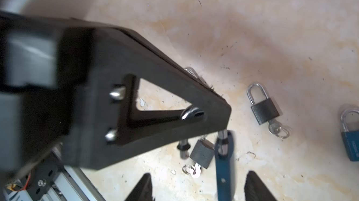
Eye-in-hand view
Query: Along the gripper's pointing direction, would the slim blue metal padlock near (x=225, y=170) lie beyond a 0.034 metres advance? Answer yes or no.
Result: no
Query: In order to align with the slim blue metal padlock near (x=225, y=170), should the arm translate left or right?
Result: I'd say right.
